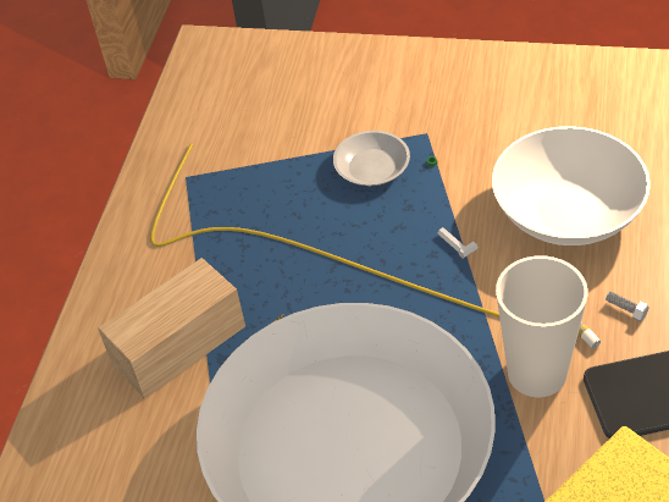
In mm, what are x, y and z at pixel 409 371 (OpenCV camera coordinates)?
(65, 104, 1055)

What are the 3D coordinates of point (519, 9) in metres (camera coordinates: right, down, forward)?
(0.424, -0.554, 2.786)

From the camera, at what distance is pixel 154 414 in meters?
1.057

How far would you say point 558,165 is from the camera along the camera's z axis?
118.9 centimetres

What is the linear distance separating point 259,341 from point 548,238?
0.907 feet

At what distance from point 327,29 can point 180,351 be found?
1838mm

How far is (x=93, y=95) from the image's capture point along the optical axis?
2.721 metres

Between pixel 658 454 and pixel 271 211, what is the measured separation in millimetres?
448

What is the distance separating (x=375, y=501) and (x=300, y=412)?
0.354 ft

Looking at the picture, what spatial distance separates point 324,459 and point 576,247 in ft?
1.051

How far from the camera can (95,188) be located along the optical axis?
8.290ft

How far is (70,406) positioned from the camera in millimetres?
1071

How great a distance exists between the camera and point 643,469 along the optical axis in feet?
3.099

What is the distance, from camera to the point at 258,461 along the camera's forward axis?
39.80 inches

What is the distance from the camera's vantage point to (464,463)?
3.223 ft

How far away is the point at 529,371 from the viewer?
3.281 ft

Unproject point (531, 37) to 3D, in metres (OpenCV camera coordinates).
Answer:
(0.440, -0.477, 2.717)

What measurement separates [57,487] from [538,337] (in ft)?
1.359
